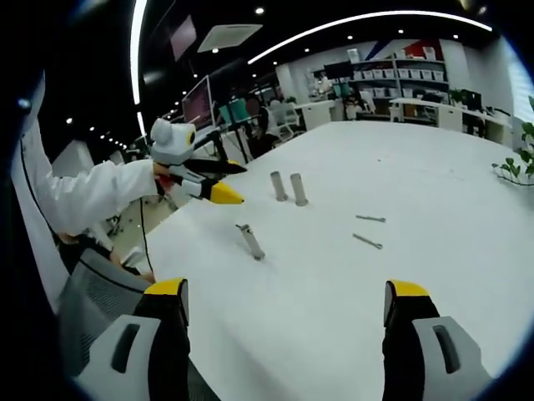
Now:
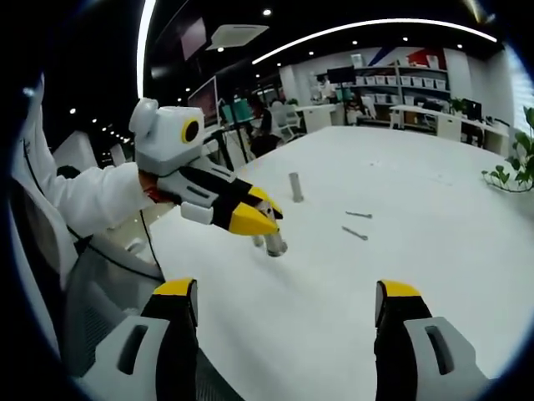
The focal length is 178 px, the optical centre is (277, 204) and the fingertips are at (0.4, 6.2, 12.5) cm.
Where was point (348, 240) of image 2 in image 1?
[361, 247]
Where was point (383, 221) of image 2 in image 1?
[395, 222]
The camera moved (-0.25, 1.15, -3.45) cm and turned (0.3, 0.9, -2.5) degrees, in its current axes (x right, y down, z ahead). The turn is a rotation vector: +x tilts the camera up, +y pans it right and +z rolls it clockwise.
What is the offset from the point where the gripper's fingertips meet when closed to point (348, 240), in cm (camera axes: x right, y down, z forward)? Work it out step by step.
Same point in image 1: (361, 247)
Lens distortion: too large to triangulate
Estimated depth ≈ 26.6 cm
Right of the camera ≈ 11.4 cm
Down from the camera ≈ 5.8 cm
From the fingertips = (right, down, depth) - fingertips = (11.4, 5.8, 26.6) - (0.4, 6.2, 12.5) = (11.0, -0.4, 14.1) cm
Between the fingers? no
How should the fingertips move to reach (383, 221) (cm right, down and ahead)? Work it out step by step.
Same point in image 1: (395, 222)
Lens distortion: too large to triangulate
Estimated depth ≈ 27.7 cm
Right of the camera ≈ 18.9 cm
Down from the camera ≈ 3.1 cm
From the fingertips = (right, down, depth) - fingertips = (18.9, 3.1, 27.7) - (0.4, 6.2, 12.5) = (18.5, -3.1, 15.2) cm
Between the fingers? no
